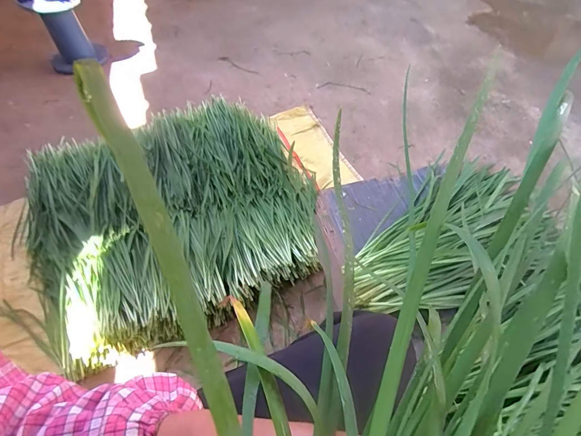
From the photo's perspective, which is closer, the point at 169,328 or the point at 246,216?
the point at 169,328

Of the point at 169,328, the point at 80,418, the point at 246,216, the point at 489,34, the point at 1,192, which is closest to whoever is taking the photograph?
the point at 80,418

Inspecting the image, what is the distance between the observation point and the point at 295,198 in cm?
100.8

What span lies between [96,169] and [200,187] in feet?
1.100

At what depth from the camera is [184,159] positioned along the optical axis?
1.032m

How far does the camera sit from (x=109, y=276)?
0.801m

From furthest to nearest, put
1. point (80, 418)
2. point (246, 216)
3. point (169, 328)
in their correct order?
1. point (246, 216)
2. point (169, 328)
3. point (80, 418)

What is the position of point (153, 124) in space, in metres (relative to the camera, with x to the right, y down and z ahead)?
(-0.458, -0.311, 1.165)

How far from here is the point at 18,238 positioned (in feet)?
3.282

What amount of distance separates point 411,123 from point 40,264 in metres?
1.263

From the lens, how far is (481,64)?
4.852ft

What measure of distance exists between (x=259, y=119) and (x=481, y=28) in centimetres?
131.1

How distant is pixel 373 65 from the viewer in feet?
5.042

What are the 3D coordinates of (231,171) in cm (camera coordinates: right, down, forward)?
(-17.3, -13.7, 101.7)

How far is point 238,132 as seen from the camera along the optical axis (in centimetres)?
111.0

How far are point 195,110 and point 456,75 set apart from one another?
1.116 m

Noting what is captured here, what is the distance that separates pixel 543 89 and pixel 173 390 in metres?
1.588

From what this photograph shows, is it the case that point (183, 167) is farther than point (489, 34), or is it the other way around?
point (489, 34)

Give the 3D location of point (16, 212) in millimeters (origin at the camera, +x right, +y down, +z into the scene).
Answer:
(-829, -16, 1053)

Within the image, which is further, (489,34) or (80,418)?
(489,34)

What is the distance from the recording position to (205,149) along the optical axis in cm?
105.1

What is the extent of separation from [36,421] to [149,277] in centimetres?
55.8

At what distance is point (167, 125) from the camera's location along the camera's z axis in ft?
3.767
